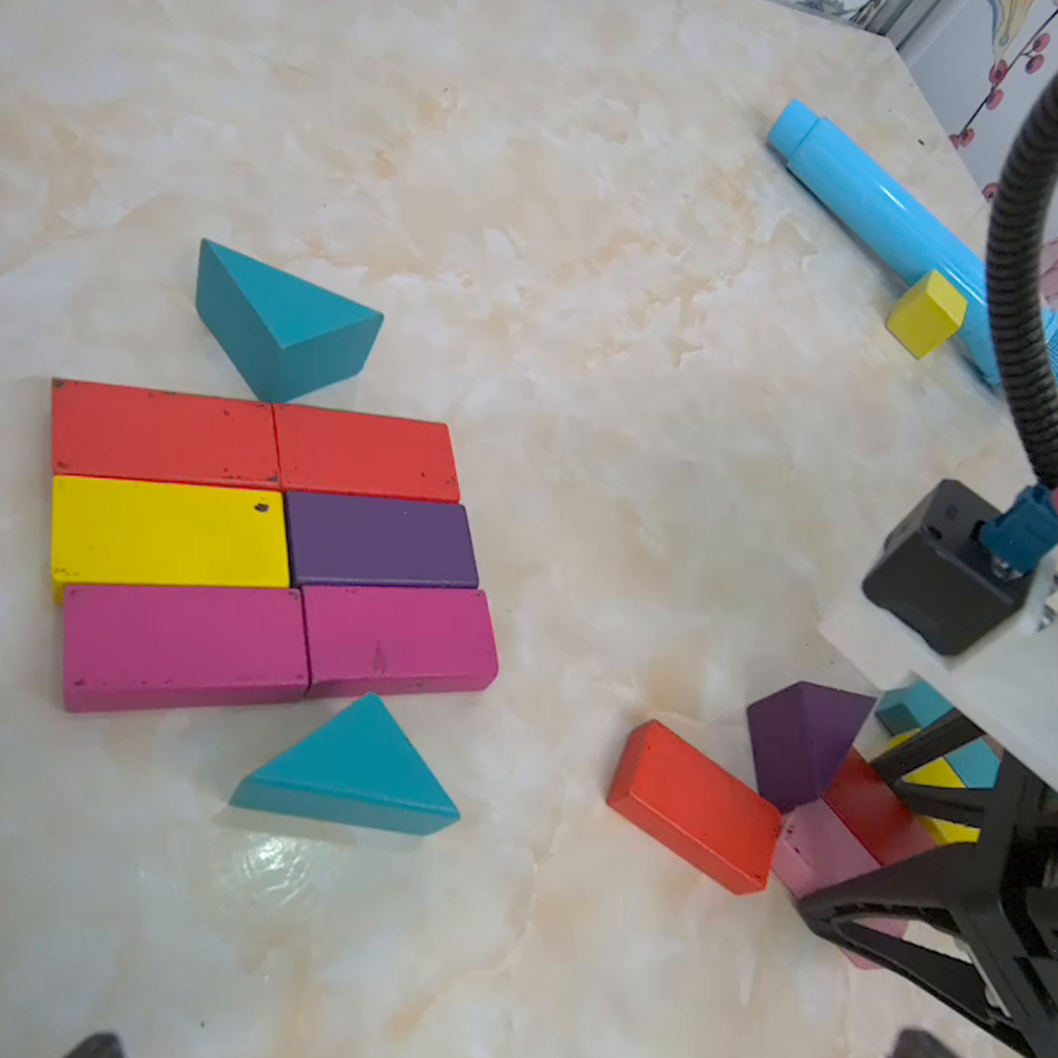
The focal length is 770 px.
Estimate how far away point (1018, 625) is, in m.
0.18
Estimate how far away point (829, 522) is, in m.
0.37
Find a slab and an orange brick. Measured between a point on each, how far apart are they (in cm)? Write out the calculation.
Slab: pixel (352, 538), depth ≈ 23.9 cm
Orange brick: pixel (679, 796), depth ≈ 26.0 cm
Difference in the image plane ≈ 13.2 cm
Depth difference = 26.0 − 23.9 = 2.1 cm
Distance = √(difference in the image plane² + depth difference²) = √(13.2² + 2.1²) = 13.4 cm
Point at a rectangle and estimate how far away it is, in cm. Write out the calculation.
Position in the image: (160, 648)
Opposite edges: (186, 587), (186, 707)
Apparent size = 707 − 587 = 120 px
Real size ≈ 3.0 cm
Depth = focal length × real size ÷ apparent size = 770 × 3.0 ÷ 120 = 19.2 cm
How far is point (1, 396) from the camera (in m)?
0.22
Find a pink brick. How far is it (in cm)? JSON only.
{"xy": [824, 858], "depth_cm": 27.2}
